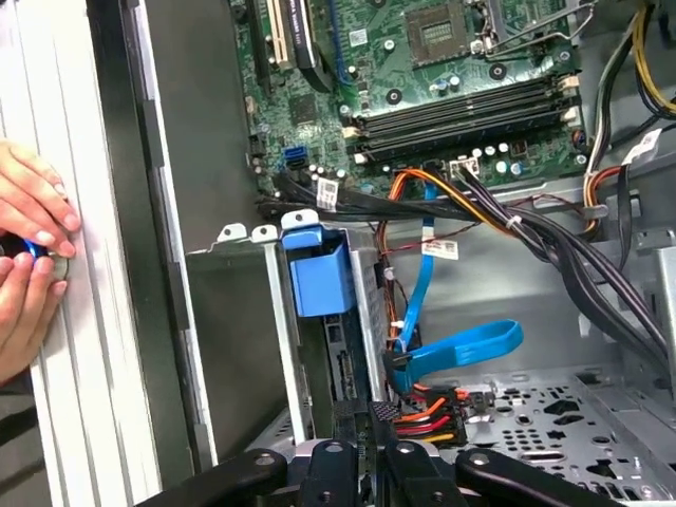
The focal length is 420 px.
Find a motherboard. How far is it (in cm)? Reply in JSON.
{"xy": [364, 90], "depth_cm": 32.2}
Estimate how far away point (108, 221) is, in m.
0.407
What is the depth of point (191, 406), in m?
0.194
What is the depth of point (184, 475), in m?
0.191
